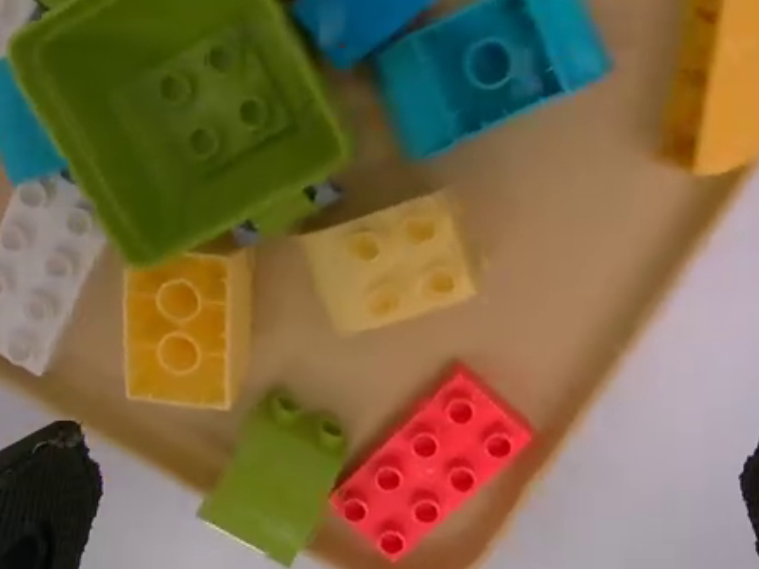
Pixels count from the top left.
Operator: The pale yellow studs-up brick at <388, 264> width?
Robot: 0.033m
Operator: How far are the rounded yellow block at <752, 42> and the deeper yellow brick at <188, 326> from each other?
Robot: 0.171m
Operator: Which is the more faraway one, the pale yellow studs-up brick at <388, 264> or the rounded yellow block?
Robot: the pale yellow studs-up brick
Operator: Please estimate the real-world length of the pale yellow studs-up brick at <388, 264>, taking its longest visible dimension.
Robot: 0.046m
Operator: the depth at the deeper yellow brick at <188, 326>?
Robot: 0.199m
